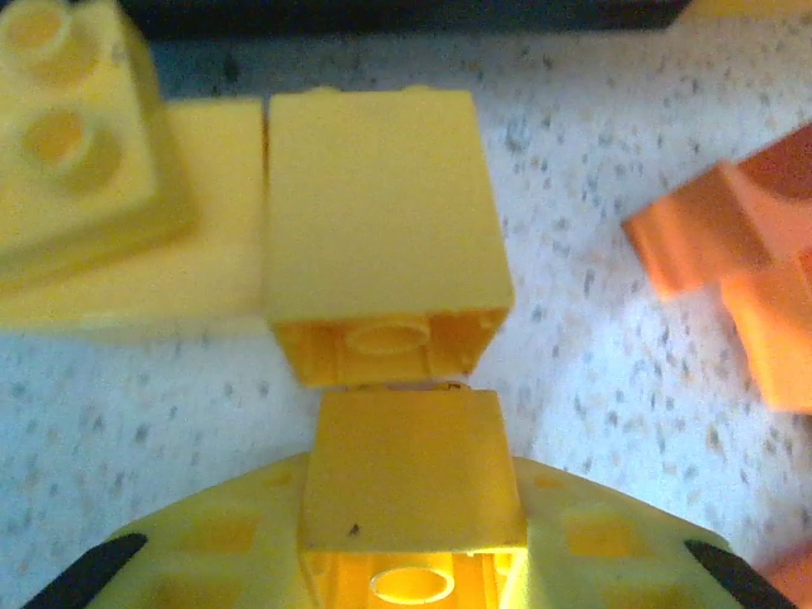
Question: The yellow lego at (387, 288): how wide (m)?
Answer: 0.032 m

Question: What length does the yellow lego at (387, 288) have (m)?
Answer: 0.046 m

